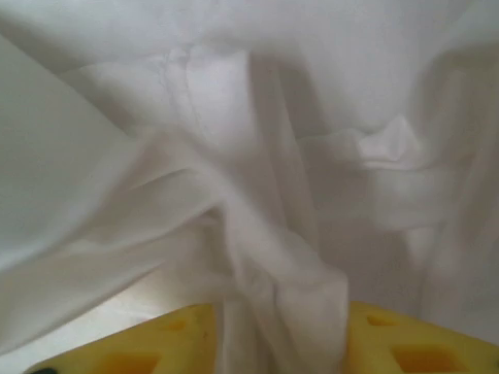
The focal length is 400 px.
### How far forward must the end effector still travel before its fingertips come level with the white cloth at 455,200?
Something like 5 centimetres.

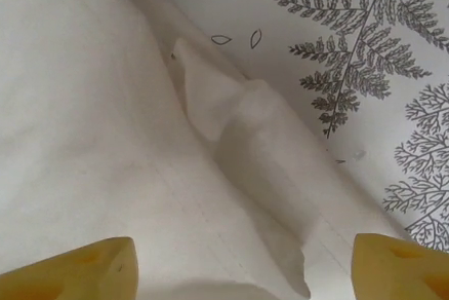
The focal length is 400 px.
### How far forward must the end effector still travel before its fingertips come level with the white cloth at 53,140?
Something like 6 centimetres.

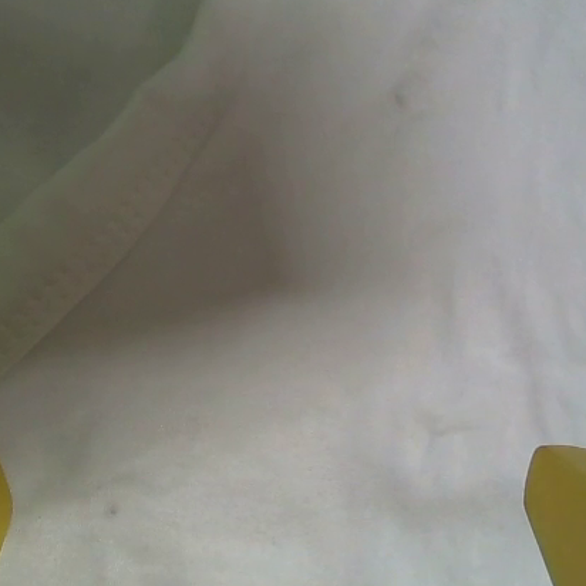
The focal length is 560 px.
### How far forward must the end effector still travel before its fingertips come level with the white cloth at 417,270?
Something like 6 centimetres.

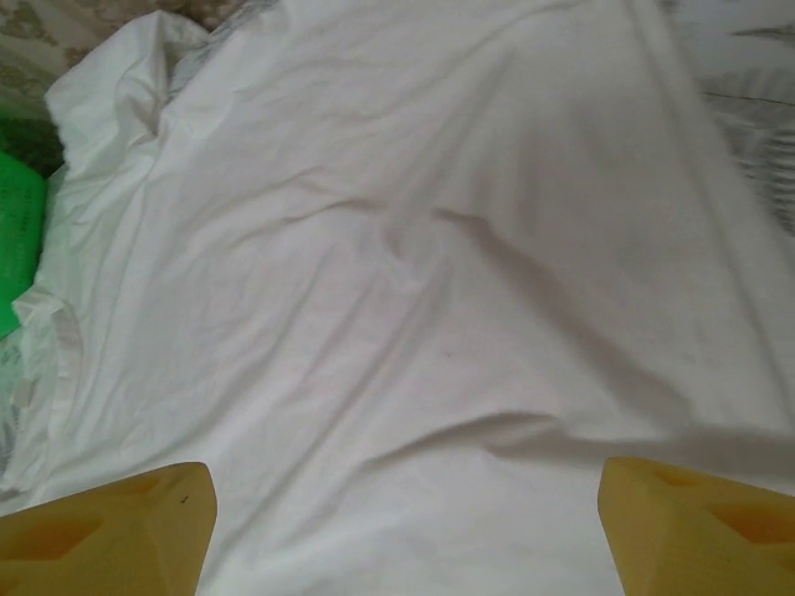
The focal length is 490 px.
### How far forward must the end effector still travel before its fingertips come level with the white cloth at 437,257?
Something like 18 centimetres.

